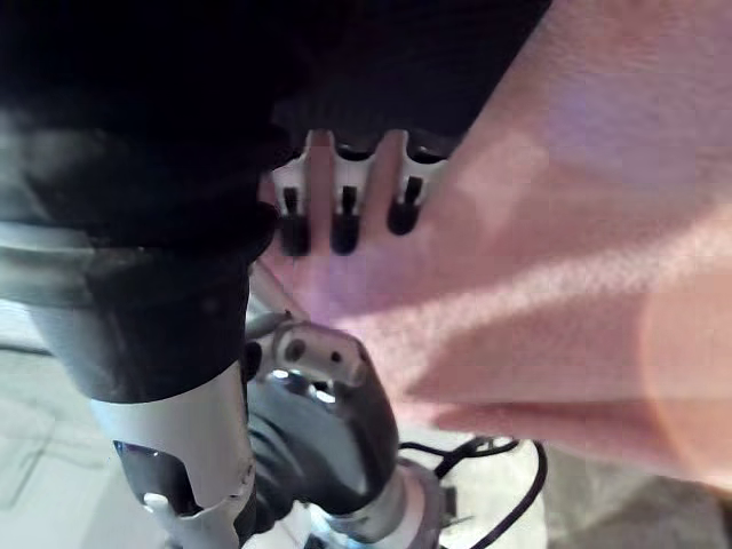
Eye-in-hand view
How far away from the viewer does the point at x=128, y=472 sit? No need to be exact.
The depth is 8 cm.
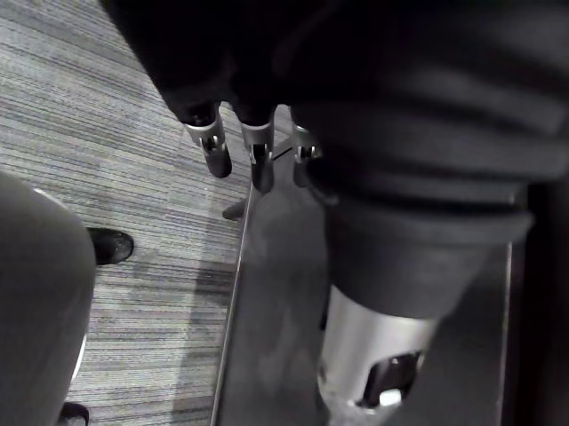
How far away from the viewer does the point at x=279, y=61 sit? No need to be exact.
The depth is 7 cm.
